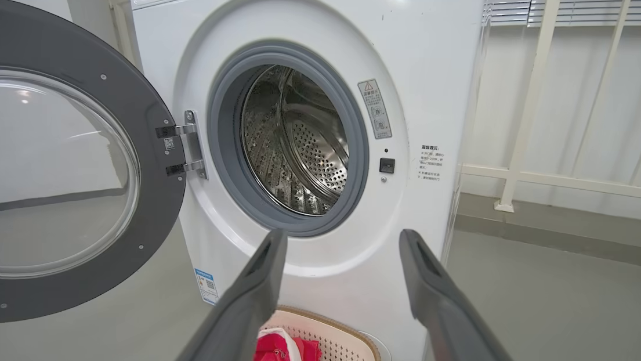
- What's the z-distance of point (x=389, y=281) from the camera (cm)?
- 47.5cm
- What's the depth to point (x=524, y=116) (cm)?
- 110.9cm
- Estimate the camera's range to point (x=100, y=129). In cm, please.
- 48.4cm
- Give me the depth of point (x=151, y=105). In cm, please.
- 54.7cm
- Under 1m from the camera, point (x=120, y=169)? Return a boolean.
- true
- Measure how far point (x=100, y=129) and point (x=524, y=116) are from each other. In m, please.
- 1.330m
